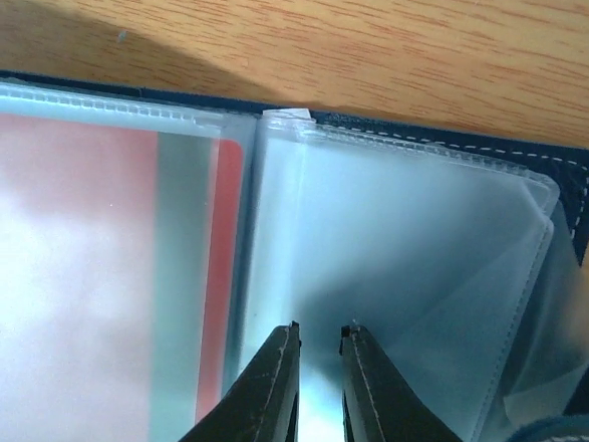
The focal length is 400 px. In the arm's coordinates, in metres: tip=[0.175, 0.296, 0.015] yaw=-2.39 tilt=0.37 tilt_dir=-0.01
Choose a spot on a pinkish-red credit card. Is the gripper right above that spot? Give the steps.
Pinkish-red credit card: at (99, 270)
Going straight down, the gripper lands at: (320, 347)
Error right in the image: about -0.052 m
Error up in the image: about 0.018 m
Image right, in the arm's axes = (cos(yaw), sin(yaw)) = (cos(-2.39), sin(-2.39)) = (-0.731, -0.683)
Image up, in the arm's axes = (-sin(yaw), cos(yaw)) = (0.683, -0.731)
Move = error right * image right + error up * image up = -0.052 * (-0.731, -0.683) + 0.018 * (0.683, -0.731) = (0.050, 0.022) m
Target = tip + move = (0.175, 0.296) + (0.050, 0.022) = (0.225, 0.318) m
Distance to move = sqrt(0.050^2 + 0.022^2) = 0.055 m
Lined up (within 0.02 m)? 0.055 >= 0.02, so no
